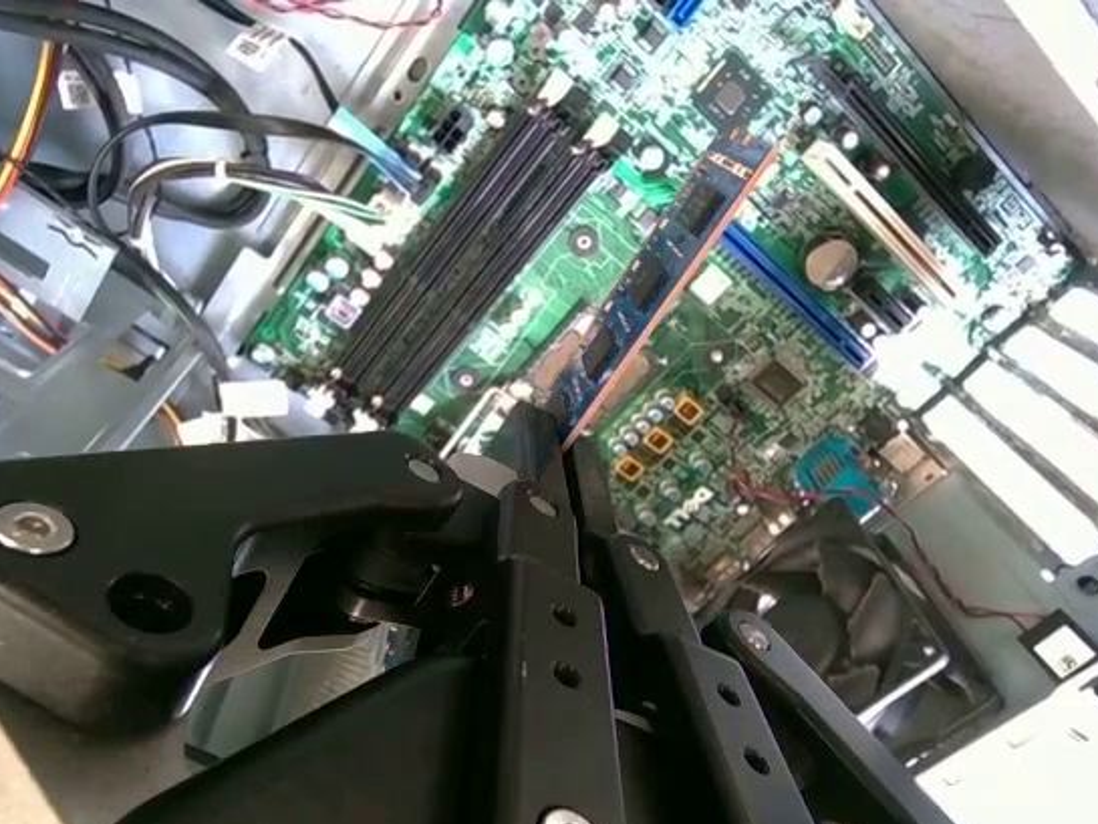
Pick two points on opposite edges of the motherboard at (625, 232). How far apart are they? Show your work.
Real span ≈ 24.1 cm
Edge pixels: (421, 91), (905, 425)
Apparent span = √((905 - 421)² + (425 - 91)²) = 588 px
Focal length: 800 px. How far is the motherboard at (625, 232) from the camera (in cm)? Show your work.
Depth = focal length · real span / apparent span = 800 · 24.1 / 588 = 32.8 cm
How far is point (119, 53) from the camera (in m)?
0.23
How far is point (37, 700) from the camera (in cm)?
6.6
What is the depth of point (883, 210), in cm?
28.9
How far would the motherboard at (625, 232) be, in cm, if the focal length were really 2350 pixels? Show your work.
Depth = focal length · real span / apparent span = 2350 · 24.1 / 588 = 96.3 cm
